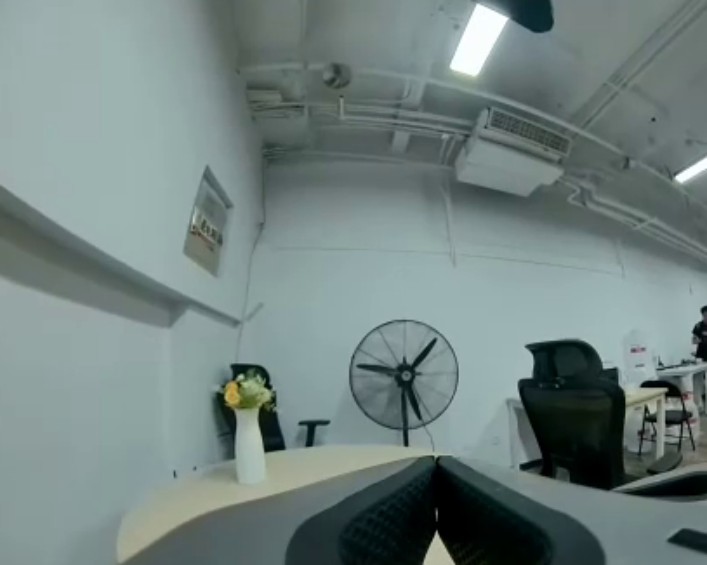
How far into the scene is point <535, 174>, counting from the camera? 7.2 feet
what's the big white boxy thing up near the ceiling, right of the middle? it looks like an air conditioning unit.
Depth to point <398, 185>, please. 8.8 feet
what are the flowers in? a white vase
quick q: the table at pixel <310, 470> under 2.1 feet from the cam? no
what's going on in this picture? it's a wide view of a white-walled office with tables, black chairs and exposed pipes on the ceiling, with a gripper's dark fingers at the bottom.
